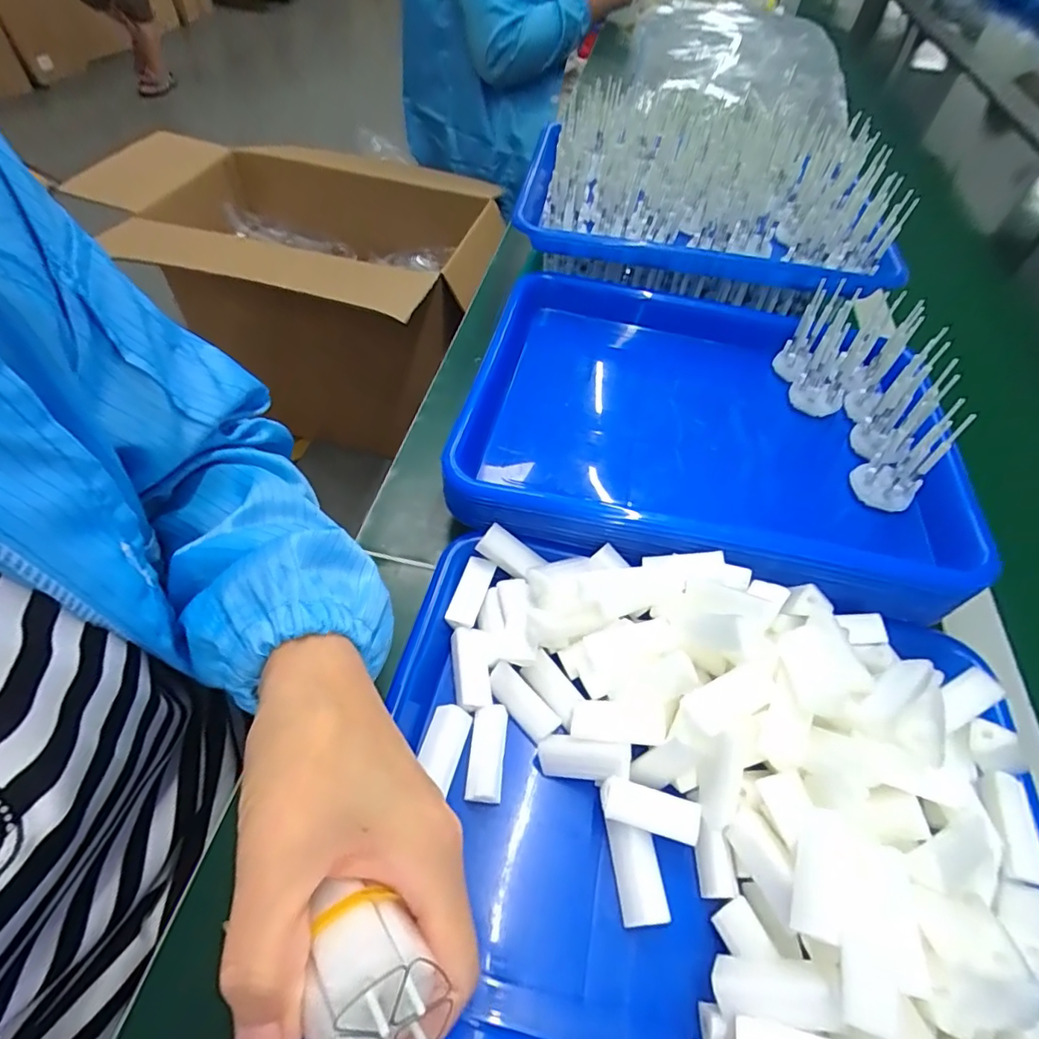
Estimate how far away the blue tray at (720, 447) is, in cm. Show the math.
Edge pixels: (446, 439), (1000, 566)
Physical size ≈ 42.4 cm
Apparent size = √((1000 - 446)² + (566 - 439)²) = 568 px
Focal length ≈ 550 px
Distance = focal length × physical size / apparent size = 550 × 42.4 / 568 = 41.1 cm
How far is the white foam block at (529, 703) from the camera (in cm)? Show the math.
Edge pixels: (492, 669), (551, 734)
Physical size ≈ 4.9 cm
Apparent size = √((551 - 492)² + (734 - 669)²) = 88 px
Distance = focal length × physical size / apparent size = 550 × 4.9 / 88 = 30.6 cm
